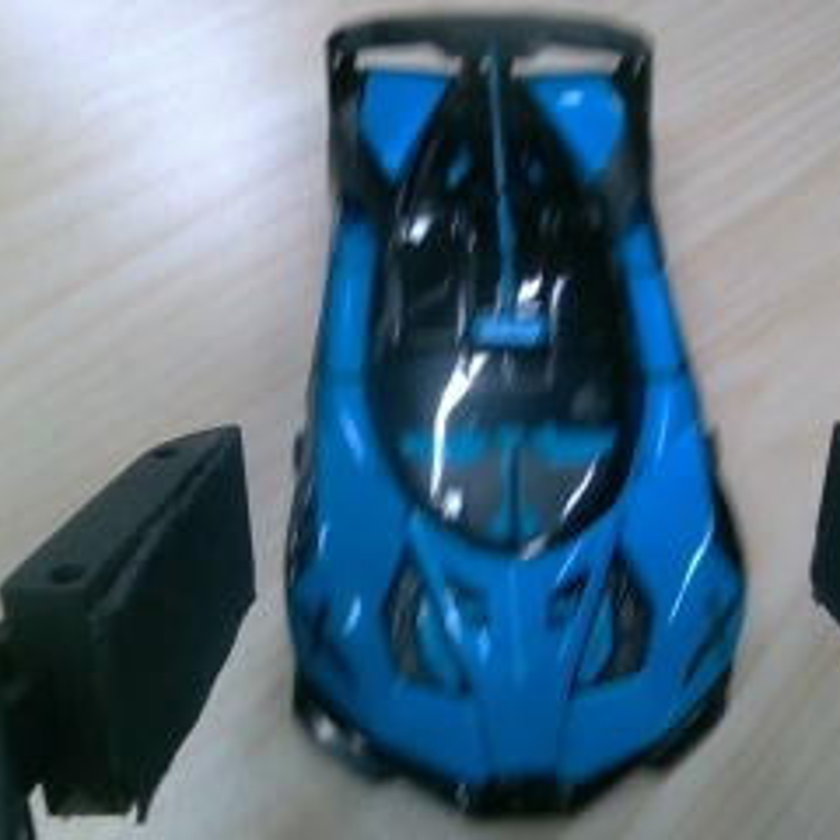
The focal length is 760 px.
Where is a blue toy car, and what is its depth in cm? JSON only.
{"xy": [516, 561], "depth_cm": 11.1}
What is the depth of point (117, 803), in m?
0.07
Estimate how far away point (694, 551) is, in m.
0.11
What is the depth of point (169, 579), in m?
0.07
